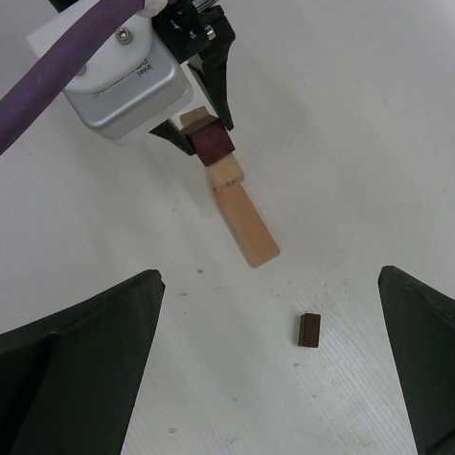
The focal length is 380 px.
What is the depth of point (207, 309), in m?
0.365
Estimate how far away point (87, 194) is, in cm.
38.6
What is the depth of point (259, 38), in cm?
46.7
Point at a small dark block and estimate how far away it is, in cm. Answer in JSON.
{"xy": [310, 321], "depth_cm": 34.8}
